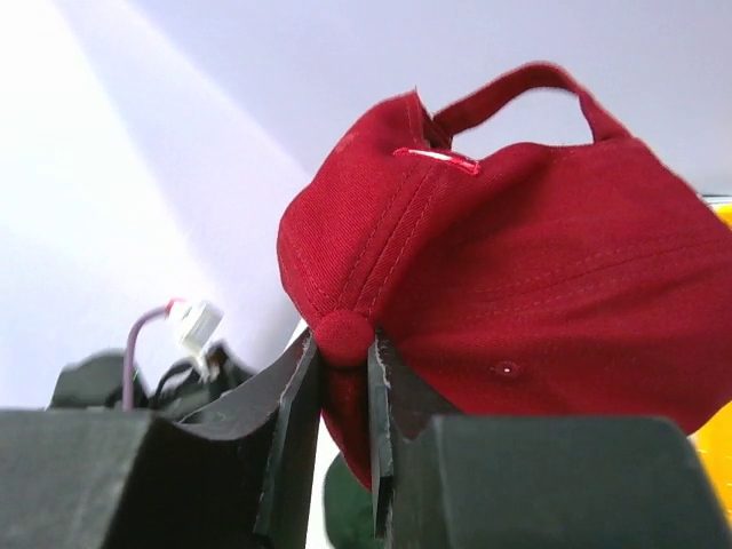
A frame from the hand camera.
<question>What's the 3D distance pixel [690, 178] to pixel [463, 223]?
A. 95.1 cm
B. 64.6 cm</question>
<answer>B</answer>
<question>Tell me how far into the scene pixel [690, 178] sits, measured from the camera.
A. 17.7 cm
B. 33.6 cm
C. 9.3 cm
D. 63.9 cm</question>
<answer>D</answer>
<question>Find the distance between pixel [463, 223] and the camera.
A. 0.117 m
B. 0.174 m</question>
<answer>B</answer>
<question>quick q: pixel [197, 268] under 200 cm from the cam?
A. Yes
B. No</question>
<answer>A</answer>
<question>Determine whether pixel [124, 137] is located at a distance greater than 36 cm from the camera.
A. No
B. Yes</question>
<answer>B</answer>
